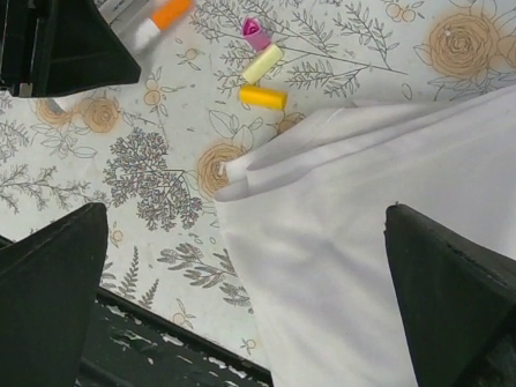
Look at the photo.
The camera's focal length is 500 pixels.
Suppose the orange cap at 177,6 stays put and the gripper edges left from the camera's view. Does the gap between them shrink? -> Yes.
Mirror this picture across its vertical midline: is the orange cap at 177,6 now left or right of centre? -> Right.
